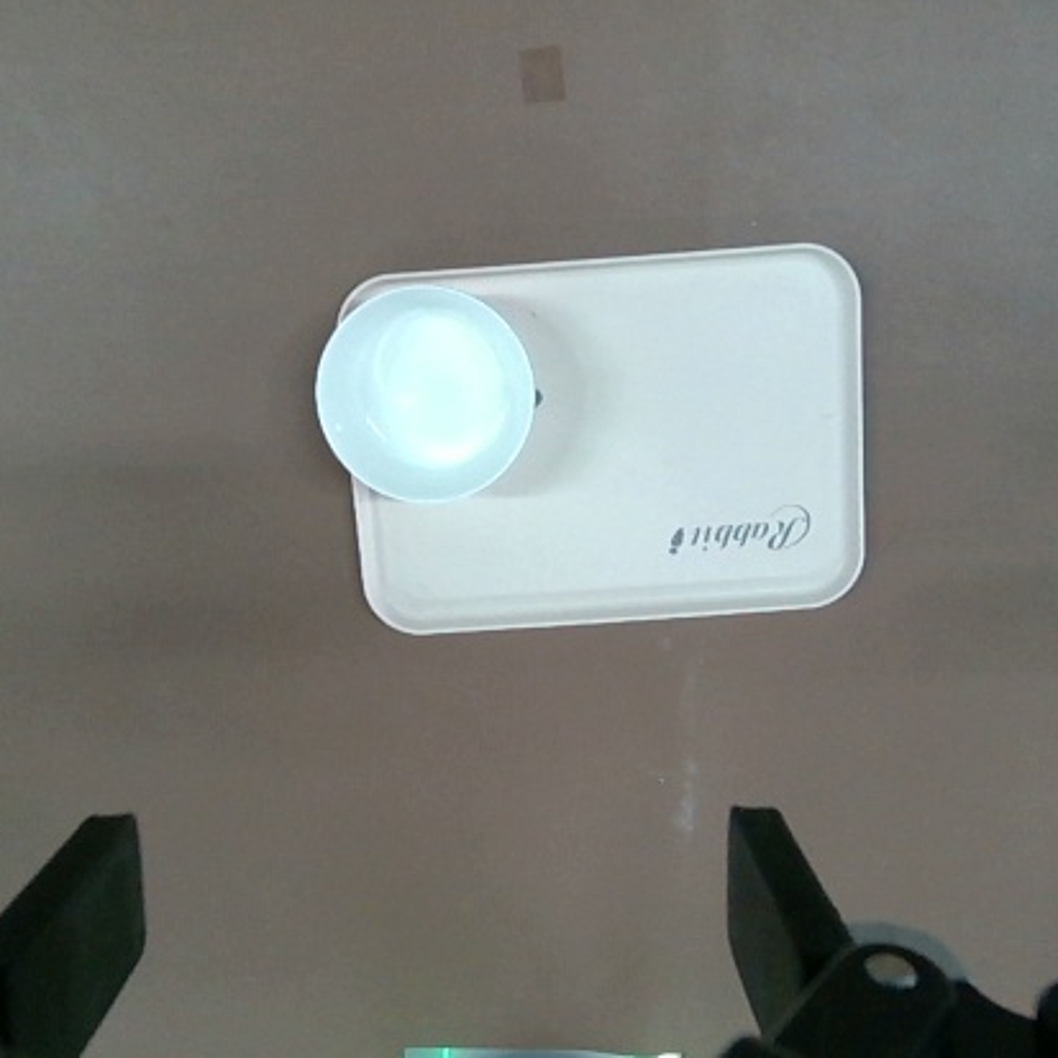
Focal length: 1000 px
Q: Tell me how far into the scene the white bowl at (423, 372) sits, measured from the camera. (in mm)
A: 574mm.
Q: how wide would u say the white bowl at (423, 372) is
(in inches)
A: 4.7in.
